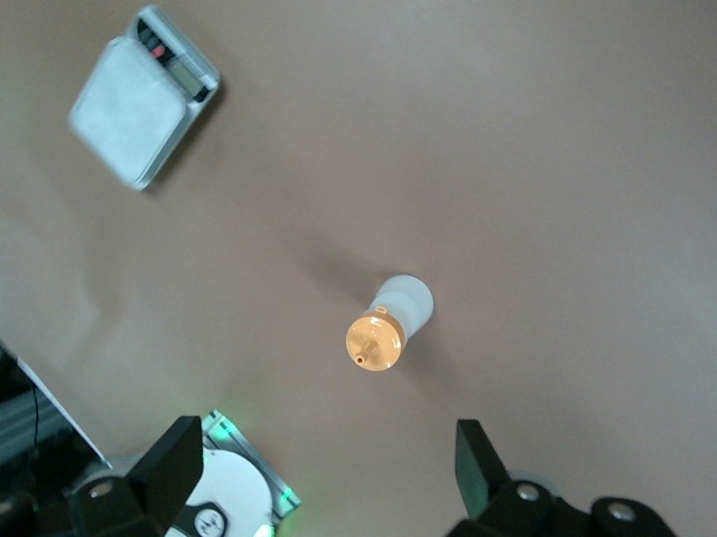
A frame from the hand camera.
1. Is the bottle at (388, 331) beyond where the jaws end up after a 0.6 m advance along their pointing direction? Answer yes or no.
No.
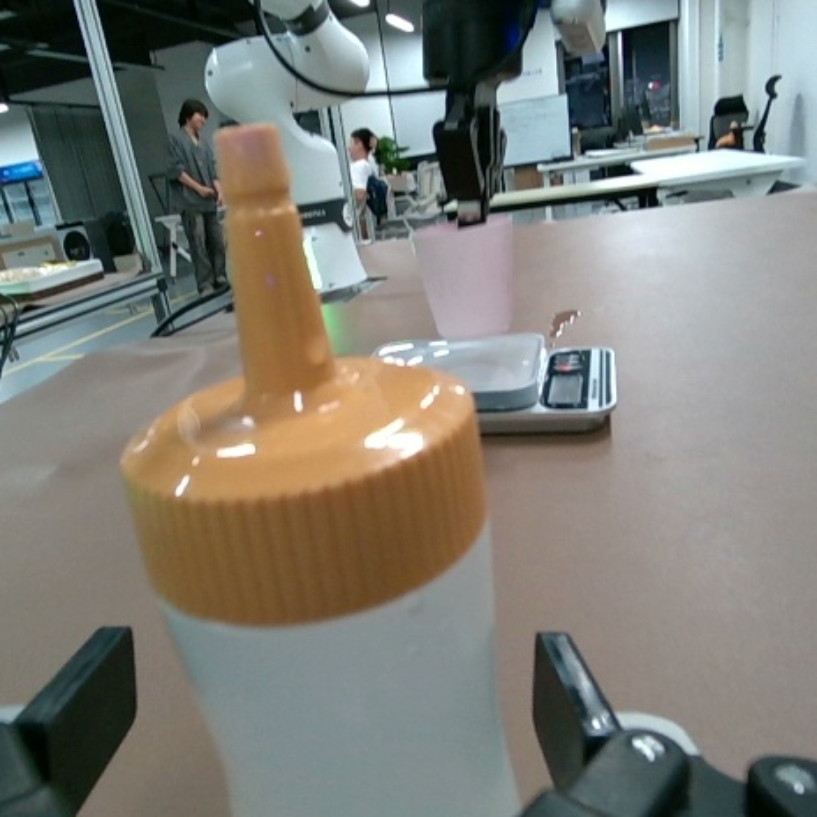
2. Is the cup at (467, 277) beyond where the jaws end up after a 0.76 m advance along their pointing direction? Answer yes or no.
No.
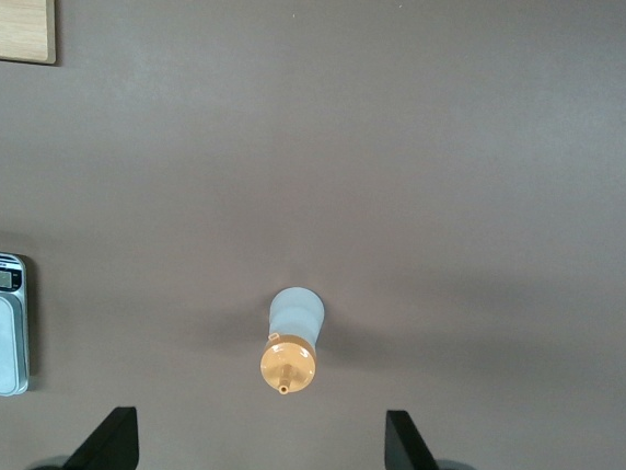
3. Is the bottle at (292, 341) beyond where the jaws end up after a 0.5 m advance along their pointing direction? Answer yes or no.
No.
